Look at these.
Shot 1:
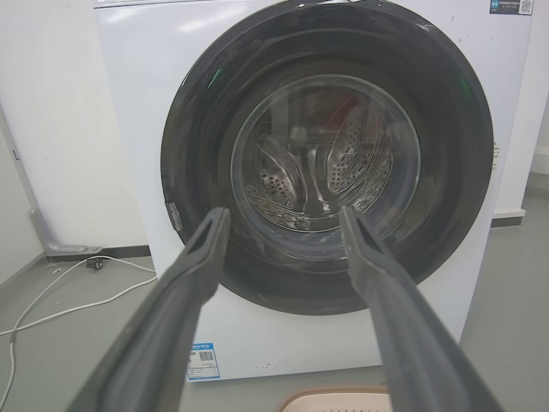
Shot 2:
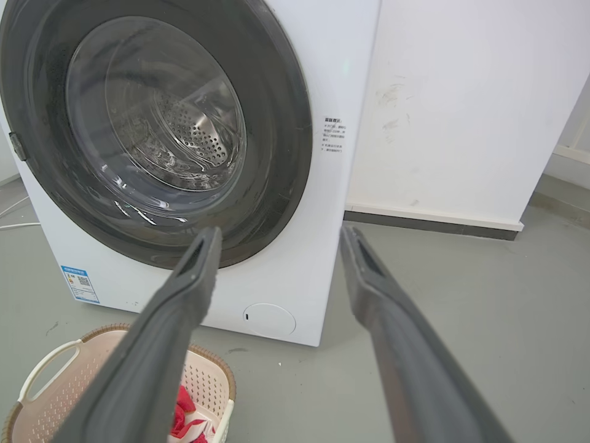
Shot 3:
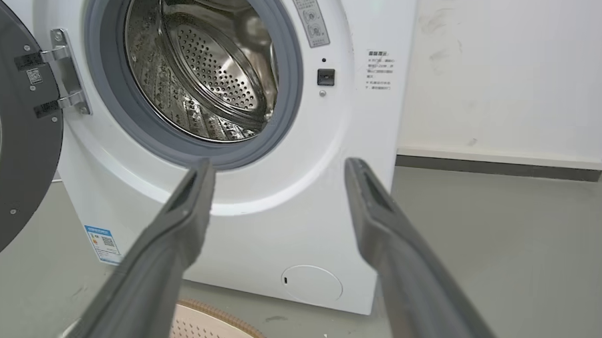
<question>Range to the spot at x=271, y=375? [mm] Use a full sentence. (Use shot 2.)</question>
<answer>The spot at x=271, y=375 has a depth from the camera of 643 millimeters.</answer>
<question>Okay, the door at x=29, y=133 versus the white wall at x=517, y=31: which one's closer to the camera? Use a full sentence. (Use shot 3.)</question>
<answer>Of the door at x=29, y=133 and the white wall at x=517, y=31, the camera is closer to the door.</answer>
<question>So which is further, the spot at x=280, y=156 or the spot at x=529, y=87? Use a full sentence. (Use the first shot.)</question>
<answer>As for the spot at x=280, y=156 and the spot at x=529, y=87, the farther away is the spot at x=529, y=87.</answer>
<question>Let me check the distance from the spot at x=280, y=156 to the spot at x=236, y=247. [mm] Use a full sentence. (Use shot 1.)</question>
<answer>Taking depth into account, the spot at x=280, y=156 and the spot at x=236, y=247 are 169 millimeters apart.</answer>
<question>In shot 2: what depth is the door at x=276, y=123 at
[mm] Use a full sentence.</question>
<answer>The door at x=276, y=123 sits 390 millimeters from the camera.</answer>
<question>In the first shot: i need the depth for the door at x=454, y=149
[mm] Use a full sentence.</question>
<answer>The camera sees the door at x=454, y=149 at a depth of 403 millimeters.</answer>
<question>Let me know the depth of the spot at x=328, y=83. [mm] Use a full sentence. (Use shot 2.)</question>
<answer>The distance from the camera to the spot at x=328, y=83 is 384 millimeters.</answer>
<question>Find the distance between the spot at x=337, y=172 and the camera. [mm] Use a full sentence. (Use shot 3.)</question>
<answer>From the lens, the spot at x=337, y=172 is about 476 millimeters away.</answer>
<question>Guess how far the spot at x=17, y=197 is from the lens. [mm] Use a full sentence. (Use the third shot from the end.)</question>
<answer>The camera's distance to the spot at x=17, y=197 comes out to 1032 millimeters.</answer>
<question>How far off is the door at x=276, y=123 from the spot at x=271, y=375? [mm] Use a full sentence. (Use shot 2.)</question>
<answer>The 3D distance between the spot at x=271, y=375 and the door at x=276, y=123 comes to 518 millimeters.</answer>
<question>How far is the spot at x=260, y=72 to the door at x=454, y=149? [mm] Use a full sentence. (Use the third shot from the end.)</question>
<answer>Taking depth into account, the spot at x=260, y=72 and the door at x=454, y=149 are 302 millimeters apart.</answer>
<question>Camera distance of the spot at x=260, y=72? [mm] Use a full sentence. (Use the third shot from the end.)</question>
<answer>Relative to the camera, the spot at x=260, y=72 sits at a depth of 374 millimeters.</answer>
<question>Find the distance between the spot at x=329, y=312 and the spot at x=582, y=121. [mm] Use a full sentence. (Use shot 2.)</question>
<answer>A string stretched from the spot at x=329, y=312 to the spot at x=582, y=121 would measure 1385 millimeters.</answer>
